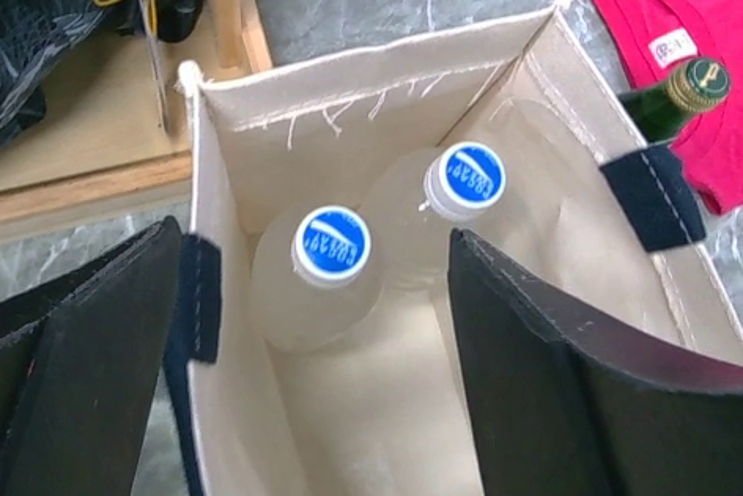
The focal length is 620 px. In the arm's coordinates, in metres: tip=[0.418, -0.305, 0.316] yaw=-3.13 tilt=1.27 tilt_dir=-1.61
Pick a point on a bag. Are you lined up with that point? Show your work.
Bag: pixel (342, 441)
Going straight down, the gripper lands at: (274, 320)
Offset right in the image ≈ 0.058 m
Offset up in the image ≈ -0.056 m
Image right, in the arm's axes = (cos(yaw), sin(yaw)) = (cos(-3.13), sin(-3.13)) = (-1.000, -0.012)
Image up, in the arm's axes = (-sin(yaw), cos(yaw)) = (0.012, -1.000)
Move = offset right × image right + offset up × image up = 0.058 × (-1.000, -0.012) + (-0.056) × (0.012, -1.000) = (-0.059, 0.055) m
New position = tip + move = (0.418, -0.305) + (-0.059, 0.055) = (0.359, -0.250) m
Length of the move = √((-0.059)² + 0.055²) = 0.081 m
Lined up (within 0.02 m)? 0.081 ≥ 0.02, so no
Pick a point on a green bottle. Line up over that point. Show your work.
Green bottle: pixel (698, 84)
Going straight down, the gripper lands at: (274, 320)
Offset right in the image ≈ 0.210 m
Offset up in the image ≈ 0.121 m
Image right, in the arm's axes = (cos(yaw), sin(yaw)) = (cos(-3.13), sin(-3.13)) = (-1.000, -0.012)
Image up, in the arm's axes = (-sin(yaw), cos(yaw)) = (0.012, -1.000)
Move = offset right × image right + offset up × image up = 0.210 × (-1.000, -0.012) + 0.121 × (0.012, -1.000) = (-0.209, -0.124) m
New position = tip + move = (0.418, -0.305) + (-0.209, -0.124) = (0.209, -0.429) m
Length of the move = √((-0.209)² + (-0.124)²) = 0.243 m
Already lined up (within 0.02 m)? 0.243 ≥ 0.02, so no
